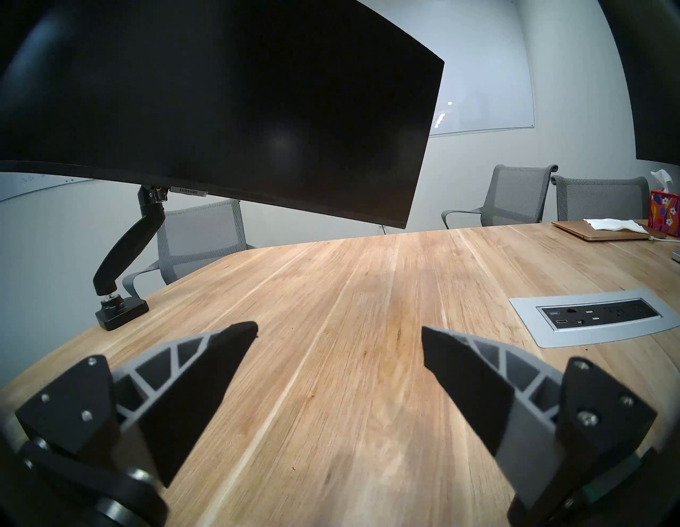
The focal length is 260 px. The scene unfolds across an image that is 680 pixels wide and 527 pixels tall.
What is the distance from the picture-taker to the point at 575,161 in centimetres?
188.5

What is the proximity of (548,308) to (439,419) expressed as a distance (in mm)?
244

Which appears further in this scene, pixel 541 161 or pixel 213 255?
pixel 541 161

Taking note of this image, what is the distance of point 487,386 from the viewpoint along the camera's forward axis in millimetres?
73

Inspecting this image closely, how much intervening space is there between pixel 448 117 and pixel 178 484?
2.672 metres

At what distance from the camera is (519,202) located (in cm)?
118.3

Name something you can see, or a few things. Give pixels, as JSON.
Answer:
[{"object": "monitor", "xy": [221, 109]}]

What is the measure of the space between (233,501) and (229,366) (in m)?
0.156

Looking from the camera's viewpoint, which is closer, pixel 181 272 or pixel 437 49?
pixel 181 272

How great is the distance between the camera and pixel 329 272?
0.587 meters

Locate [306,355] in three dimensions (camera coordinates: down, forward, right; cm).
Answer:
(12.0, 31.4, -3.7)

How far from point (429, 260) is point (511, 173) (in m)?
1.082

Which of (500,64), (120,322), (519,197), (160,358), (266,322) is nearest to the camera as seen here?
(160,358)

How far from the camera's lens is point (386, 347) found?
1.011ft

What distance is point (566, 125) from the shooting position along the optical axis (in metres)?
1.819

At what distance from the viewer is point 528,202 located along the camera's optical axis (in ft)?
3.692

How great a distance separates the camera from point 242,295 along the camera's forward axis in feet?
1.725

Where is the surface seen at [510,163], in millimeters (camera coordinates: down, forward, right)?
(-839, 2094, 1539)
